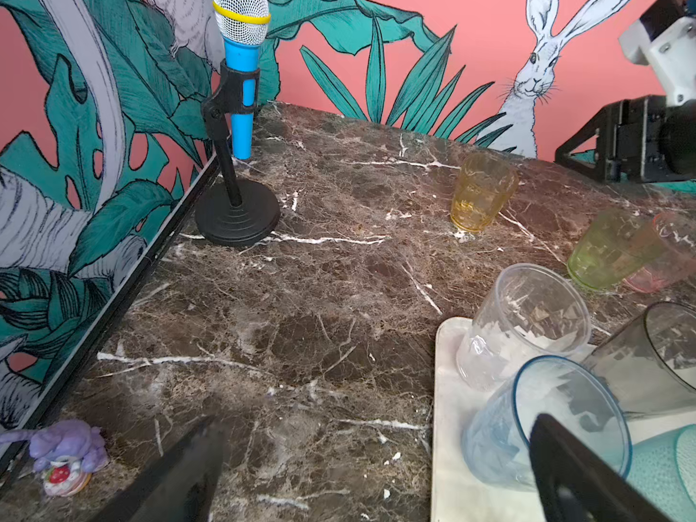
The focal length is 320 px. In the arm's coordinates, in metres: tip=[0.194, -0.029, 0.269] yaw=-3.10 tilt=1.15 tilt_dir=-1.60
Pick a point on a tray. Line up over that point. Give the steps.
Tray: at (474, 510)
Where the gripper would land: (326, 499)
Gap right in the image: about 0.138 m
Gap up in the image: about -0.009 m
Image right, in the arm's axes = (cos(yaw), sin(yaw)) = (cos(-3.10), sin(-3.10)) = (-0.999, -0.042)
Image up, in the arm's axes = (-sin(yaw), cos(yaw)) = (0.042, -0.999)
Move = gap right * image right + gap up * image up = 0.138 * (-0.999, -0.042) + (-0.009) * (0.042, -0.999) = (-0.138, 0.003) m
Goal = tip + move = (0.194, -0.029) + (-0.138, 0.003) = (0.056, -0.026) m
Length of the move = sqrt((-0.138)^2 + 0.003^2) = 0.138 m
Lined up already (within 0.02 m)? 0.138 >= 0.02, so no
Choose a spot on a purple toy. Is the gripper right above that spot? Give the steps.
Purple toy: at (67, 442)
Where the gripper would land: (326, 499)
Gap right in the image: about -0.205 m
Gap up in the image: about 0.032 m
Image right, in the arm's axes = (cos(yaw), sin(yaw)) = (cos(-3.10), sin(-3.10)) = (-0.999, -0.042)
Image up, in the arm's axes = (-sin(yaw), cos(yaw)) = (0.042, -0.999)
Move = gap right * image right + gap up * image up = -0.205 * (-0.999, -0.042) + 0.032 * (0.042, -0.999) = (0.206, -0.023) m
Goal = tip + move = (0.194, -0.029) + (0.206, -0.023) = (0.400, -0.052) m
Length of the move = sqrt(0.206^2 + (-0.023)^2) = 0.207 m
Lined up (within 0.02 m)? 0.207 >= 0.02, so no
